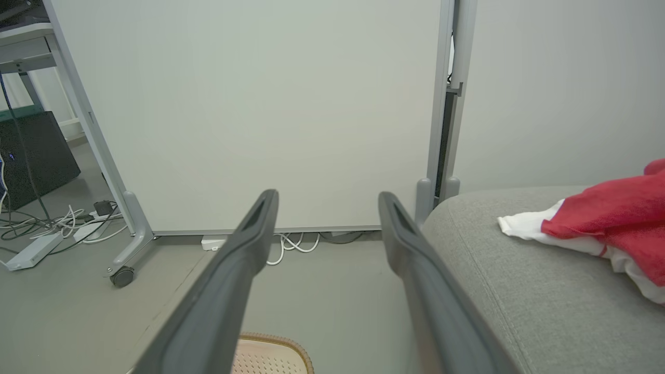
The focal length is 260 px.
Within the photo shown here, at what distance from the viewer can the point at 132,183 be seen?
831mm

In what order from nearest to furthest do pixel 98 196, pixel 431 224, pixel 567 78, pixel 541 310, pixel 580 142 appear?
pixel 541 310 < pixel 431 224 < pixel 567 78 < pixel 580 142 < pixel 98 196

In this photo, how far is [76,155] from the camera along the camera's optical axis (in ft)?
7.490

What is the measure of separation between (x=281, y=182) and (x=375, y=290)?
1.367 ft

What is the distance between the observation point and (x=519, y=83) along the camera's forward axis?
2.020 ft

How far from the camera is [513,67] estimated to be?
0.601m

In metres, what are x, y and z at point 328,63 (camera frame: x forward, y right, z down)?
(0.628, -0.005, -0.302)

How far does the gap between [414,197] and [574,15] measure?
571mm

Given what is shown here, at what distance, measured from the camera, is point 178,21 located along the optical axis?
1.992ft

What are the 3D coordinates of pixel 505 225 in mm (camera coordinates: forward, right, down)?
(341, 239, 54)

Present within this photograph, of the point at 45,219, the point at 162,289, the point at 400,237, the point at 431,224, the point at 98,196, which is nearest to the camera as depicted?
the point at 400,237

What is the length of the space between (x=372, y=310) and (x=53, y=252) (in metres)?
1.282

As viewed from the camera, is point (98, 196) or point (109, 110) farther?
point (98, 196)

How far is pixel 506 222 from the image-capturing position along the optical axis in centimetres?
34.6

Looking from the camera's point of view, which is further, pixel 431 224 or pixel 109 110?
pixel 109 110

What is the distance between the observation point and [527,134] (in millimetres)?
671

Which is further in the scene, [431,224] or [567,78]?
[567,78]

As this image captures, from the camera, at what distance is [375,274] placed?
0.759 metres

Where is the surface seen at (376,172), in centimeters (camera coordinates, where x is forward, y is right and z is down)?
(75.3, 13.7, -3.7)

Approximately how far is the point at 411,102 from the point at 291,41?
1.097ft

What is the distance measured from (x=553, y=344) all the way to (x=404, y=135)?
560 millimetres

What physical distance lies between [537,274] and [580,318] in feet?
0.189

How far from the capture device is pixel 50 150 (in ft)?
5.209
